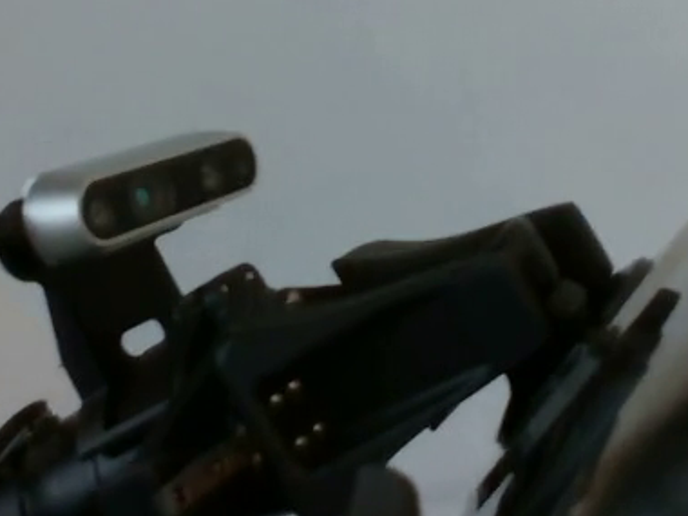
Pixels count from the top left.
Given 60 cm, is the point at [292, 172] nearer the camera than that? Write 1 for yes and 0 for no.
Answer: 0
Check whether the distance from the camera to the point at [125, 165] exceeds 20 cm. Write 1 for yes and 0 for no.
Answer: 1
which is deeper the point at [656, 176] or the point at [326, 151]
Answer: I think the point at [326, 151].
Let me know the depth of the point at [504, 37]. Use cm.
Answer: Depth: 75.9 cm.
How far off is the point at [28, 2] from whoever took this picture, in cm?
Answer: Looks like 105.6 cm.
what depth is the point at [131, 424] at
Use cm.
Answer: 29.2 cm.
